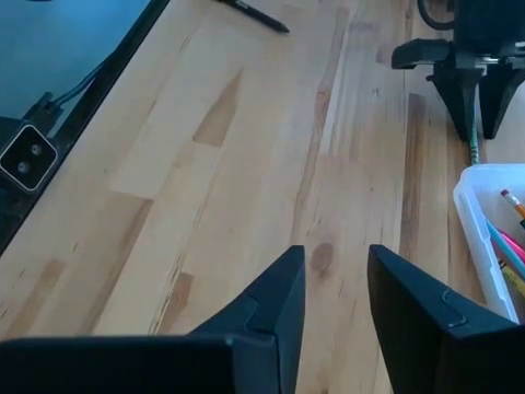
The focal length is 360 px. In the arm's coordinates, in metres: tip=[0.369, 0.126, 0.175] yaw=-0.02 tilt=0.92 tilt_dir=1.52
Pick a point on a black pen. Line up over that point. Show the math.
Black pen: at (270, 22)
Going straight down, the gripper lands at: (305, 353)
Error right in the image ≈ -0.046 m
Error up in the image ≈ 0.375 m
Image right, in the arm's axes = (cos(yaw), sin(yaw)) = (cos(-0.02), sin(-0.02)) = (1.000, -0.020)
Image up, in the arm's axes = (-sin(yaw), cos(yaw)) = (0.020, 1.000)
Move = error right * image right + error up * image up = -0.046 * (1.000, -0.020) + 0.375 * (0.020, 1.000) = (-0.038, 0.376) m
New position = tip + move = (0.369, 0.126) + (-0.038, 0.376) = (0.331, 0.502) m
Length of the move = sqrt((-0.038)^2 + 0.376^2) = 0.378 m
Lined up already (within 0.02 m)? 0.378 >= 0.02, so no
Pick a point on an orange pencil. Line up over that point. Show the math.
Orange pencil: at (511, 198)
Going straight down, the gripper lands at: (305, 353)
Error right in the image ≈ 0.197 m
Error up in the image ≈ 0.139 m
Image right, in the arm's axes = (cos(yaw), sin(yaw)) = (cos(-0.02), sin(-0.02)) = (1.000, -0.020)
Image up, in the arm's axes = (-sin(yaw), cos(yaw)) = (0.020, 1.000)
Move = error right * image right + error up * image up = 0.197 * (1.000, -0.020) + 0.139 * (0.020, 1.000) = (0.200, 0.135) m
New position = tip + move = (0.369, 0.126) + (0.200, 0.135) = (0.569, 0.261) m
Length of the move = sqrt(0.200^2 + 0.135^2) = 0.241 m
Lined up already (within 0.02 m)? 0.241 >= 0.02, so no
